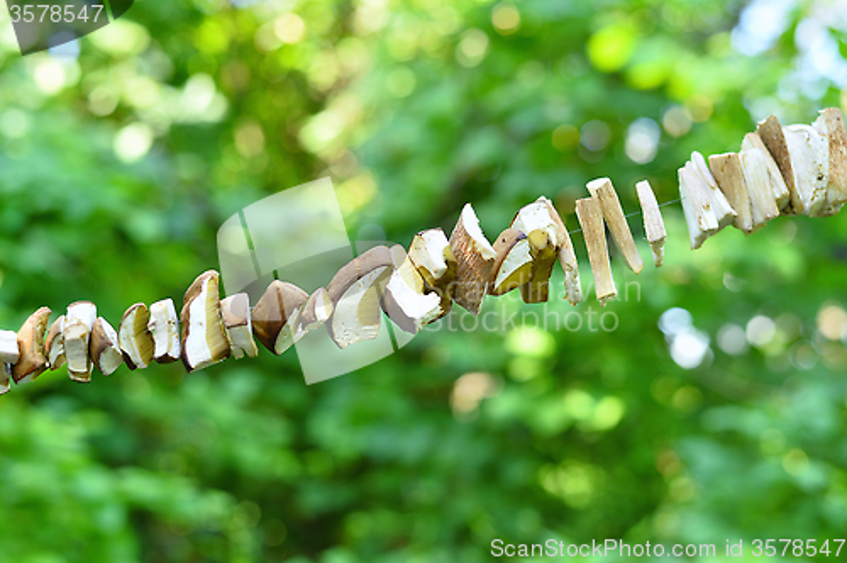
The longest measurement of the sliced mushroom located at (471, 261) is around 0.05 m.
